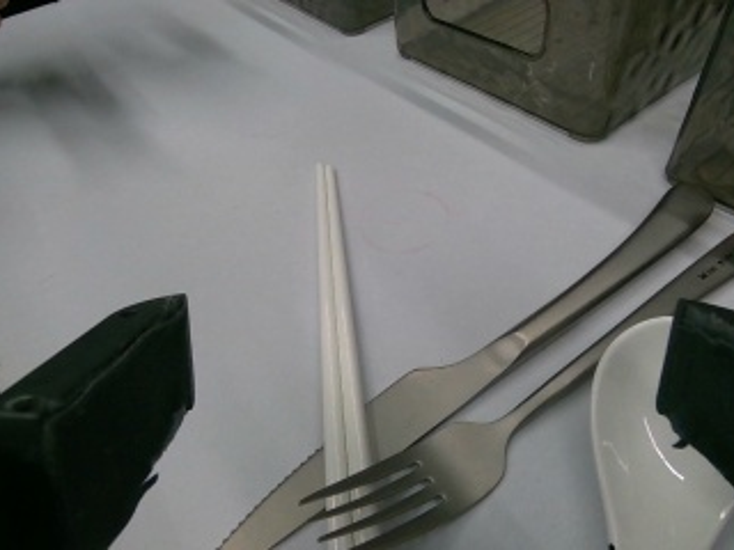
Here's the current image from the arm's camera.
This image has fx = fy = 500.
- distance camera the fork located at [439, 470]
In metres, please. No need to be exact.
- Roughly 0.15 metres
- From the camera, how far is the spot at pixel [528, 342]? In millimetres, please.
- Roughly 169 millimetres
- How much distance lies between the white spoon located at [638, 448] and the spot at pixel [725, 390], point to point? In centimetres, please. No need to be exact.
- Roughly 8 centimetres
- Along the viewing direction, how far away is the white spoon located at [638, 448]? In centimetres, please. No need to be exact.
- Roughly 14 centimetres
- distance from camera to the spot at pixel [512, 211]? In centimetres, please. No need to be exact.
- Roughly 21 centimetres
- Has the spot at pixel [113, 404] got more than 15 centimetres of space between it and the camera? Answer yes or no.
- No
